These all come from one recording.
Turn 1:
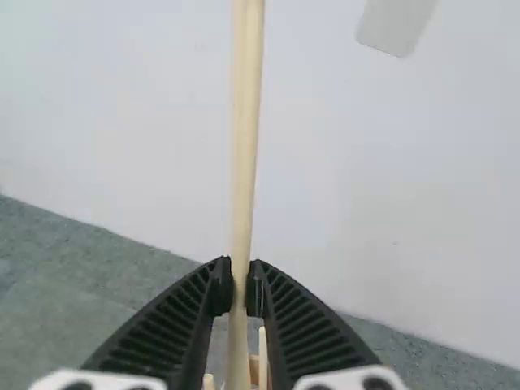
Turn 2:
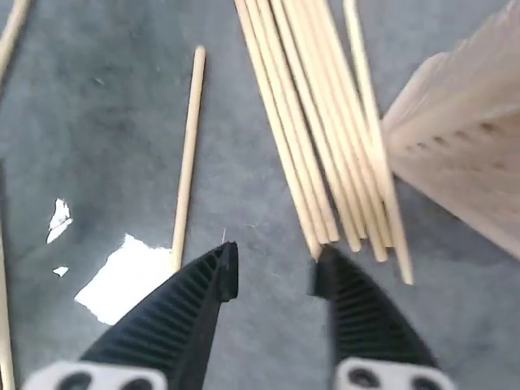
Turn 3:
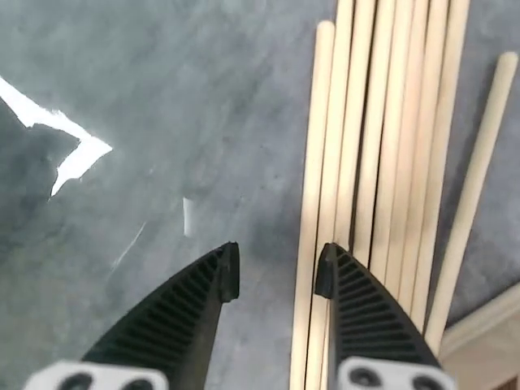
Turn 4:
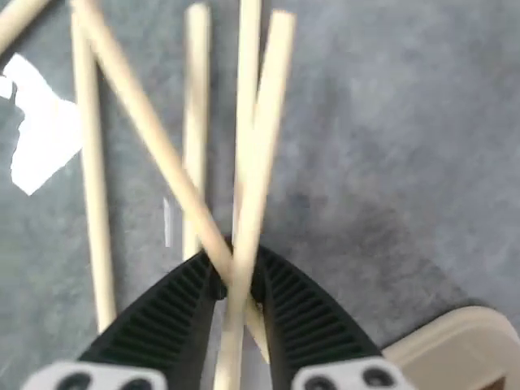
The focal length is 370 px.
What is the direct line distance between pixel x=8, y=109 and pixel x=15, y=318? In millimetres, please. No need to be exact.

69

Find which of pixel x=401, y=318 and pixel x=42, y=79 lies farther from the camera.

pixel x=401, y=318

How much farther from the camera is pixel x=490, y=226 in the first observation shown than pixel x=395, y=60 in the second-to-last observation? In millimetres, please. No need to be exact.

294

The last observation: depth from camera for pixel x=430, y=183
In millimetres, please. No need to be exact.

120

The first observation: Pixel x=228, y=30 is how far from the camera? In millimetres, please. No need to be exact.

393

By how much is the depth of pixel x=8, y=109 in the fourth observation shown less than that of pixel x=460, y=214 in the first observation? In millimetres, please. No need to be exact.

316

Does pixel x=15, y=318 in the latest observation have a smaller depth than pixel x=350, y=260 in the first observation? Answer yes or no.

Yes

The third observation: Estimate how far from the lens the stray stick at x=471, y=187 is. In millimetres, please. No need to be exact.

134

